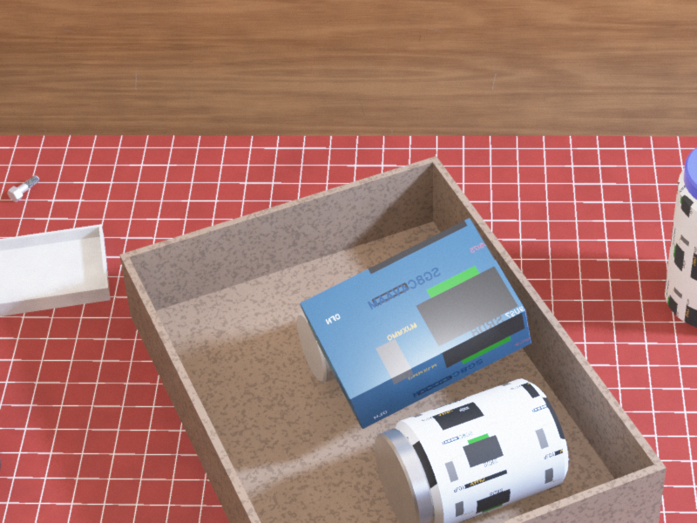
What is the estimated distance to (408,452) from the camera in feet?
4.23

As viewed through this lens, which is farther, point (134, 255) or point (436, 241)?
point (134, 255)

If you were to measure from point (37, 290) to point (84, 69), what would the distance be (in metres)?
0.32

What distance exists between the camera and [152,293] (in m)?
1.51

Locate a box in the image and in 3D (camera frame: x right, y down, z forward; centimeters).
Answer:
(417, 322), at (5.4, 4.8, 133.7)

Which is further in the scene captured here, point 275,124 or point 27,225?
point 275,124

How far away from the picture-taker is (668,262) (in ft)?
4.89

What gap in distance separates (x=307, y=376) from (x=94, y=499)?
8.30 inches

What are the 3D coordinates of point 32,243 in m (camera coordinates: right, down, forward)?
(-0.292, -0.017, 1.595)

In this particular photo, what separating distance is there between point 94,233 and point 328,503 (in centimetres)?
38.8

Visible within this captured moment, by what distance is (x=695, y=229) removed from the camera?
1419 millimetres

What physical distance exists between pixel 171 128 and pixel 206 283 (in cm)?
33.8

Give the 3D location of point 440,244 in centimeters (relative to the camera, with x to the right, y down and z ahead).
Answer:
(7.3, -1.3, 136.5)

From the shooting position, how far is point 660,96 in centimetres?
176.5

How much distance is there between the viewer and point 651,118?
1786 millimetres

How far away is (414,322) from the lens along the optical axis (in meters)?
1.34

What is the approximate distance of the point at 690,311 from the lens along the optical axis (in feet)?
4.85

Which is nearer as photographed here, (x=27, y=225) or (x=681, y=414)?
(x=681, y=414)

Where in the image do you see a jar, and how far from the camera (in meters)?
(472, 455), 1.292 meters
